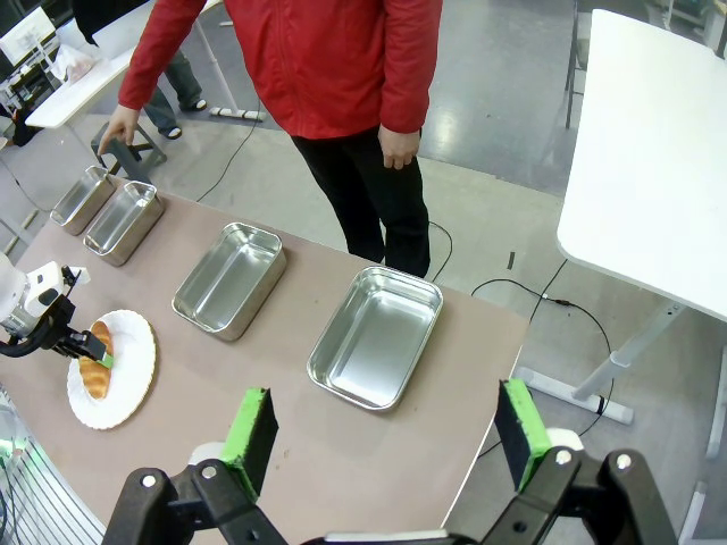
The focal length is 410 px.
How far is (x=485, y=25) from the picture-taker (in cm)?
272.3

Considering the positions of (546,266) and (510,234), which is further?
(510,234)

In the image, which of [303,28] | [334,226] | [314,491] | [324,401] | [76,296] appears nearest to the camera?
[314,491]

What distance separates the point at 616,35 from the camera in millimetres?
951

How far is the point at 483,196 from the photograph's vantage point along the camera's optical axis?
5.984 feet

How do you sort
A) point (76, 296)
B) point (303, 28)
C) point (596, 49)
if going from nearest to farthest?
point (303, 28), point (76, 296), point (596, 49)

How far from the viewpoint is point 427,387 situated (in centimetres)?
52.7

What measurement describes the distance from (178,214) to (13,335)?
42.4 centimetres

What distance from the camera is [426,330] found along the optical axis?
1.735 ft

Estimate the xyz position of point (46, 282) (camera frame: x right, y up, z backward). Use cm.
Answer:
(-46.5, -0.2, -47.2)

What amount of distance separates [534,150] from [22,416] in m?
2.293

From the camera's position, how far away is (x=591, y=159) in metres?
0.699

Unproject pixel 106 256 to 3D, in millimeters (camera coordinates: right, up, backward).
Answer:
(-519, 49, -712)

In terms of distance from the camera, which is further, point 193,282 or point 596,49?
point 596,49

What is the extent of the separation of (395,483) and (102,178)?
3.061 ft

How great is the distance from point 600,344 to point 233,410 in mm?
1346

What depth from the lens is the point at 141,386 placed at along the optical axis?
58.3 centimetres

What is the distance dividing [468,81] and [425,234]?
156.6 centimetres

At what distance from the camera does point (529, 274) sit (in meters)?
1.575

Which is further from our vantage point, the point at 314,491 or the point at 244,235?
the point at 244,235

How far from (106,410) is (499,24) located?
11.388 ft

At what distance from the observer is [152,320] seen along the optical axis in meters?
0.663

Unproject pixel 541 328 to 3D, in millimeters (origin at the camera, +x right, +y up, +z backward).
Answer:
(668, -181, -1446)
